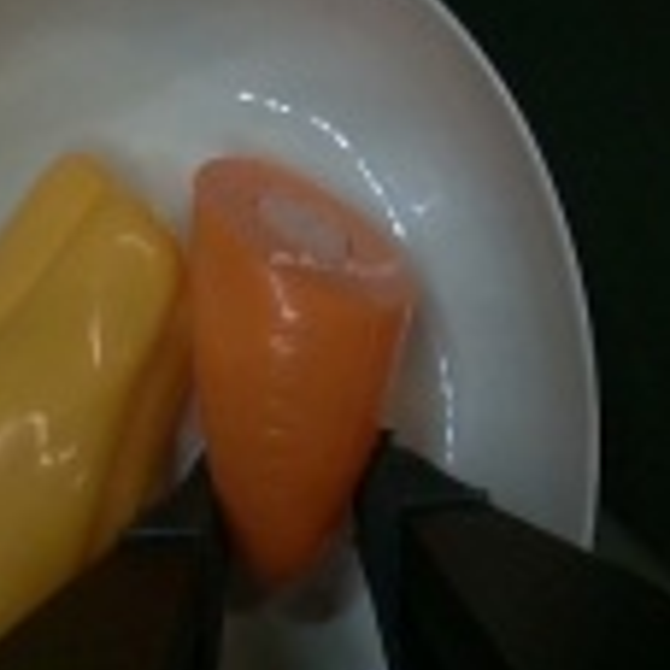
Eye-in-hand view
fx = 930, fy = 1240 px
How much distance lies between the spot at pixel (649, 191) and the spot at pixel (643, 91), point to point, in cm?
Roughly 1.4 cm.
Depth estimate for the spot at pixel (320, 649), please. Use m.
Roughly 0.145 m.
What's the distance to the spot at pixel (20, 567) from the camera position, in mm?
Roughly 123 mm.
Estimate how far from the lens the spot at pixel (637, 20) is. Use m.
Roughly 0.171 m.
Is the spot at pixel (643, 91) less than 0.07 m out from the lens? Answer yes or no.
No.
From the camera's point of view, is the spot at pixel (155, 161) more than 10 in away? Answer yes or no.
No.
